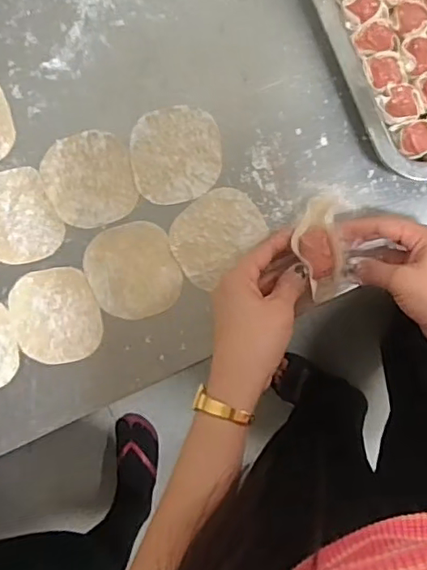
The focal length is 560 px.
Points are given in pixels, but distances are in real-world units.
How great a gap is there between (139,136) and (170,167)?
0.038 meters

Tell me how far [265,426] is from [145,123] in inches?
34.56

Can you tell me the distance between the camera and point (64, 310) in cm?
50.6

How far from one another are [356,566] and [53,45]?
1.534 ft

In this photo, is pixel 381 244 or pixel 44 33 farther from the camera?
pixel 44 33

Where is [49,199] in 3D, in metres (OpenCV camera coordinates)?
(-0.139, -0.076, 0.503)

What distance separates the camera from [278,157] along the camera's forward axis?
0.475 metres

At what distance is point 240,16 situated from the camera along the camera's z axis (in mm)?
474

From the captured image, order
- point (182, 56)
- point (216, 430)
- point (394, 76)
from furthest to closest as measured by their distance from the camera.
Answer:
point (182, 56)
point (394, 76)
point (216, 430)

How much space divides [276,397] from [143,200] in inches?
32.79

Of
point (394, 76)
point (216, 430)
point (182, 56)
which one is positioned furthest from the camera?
point (182, 56)

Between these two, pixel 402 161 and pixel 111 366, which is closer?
pixel 402 161

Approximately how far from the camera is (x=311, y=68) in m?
0.468

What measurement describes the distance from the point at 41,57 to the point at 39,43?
0.012 m

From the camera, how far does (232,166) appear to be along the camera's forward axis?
0.482 m

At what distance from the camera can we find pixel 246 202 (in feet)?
1.574

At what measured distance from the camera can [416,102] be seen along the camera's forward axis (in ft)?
1.392

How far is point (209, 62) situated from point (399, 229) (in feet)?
0.715

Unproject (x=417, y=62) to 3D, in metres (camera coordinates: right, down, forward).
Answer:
(0.162, -0.177, 0.422)

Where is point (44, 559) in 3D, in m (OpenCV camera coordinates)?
(-0.235, 0.390, 0.854)

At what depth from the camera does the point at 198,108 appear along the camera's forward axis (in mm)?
483

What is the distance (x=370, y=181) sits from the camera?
18.29 inches

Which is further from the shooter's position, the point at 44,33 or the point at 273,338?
the point at 44,33
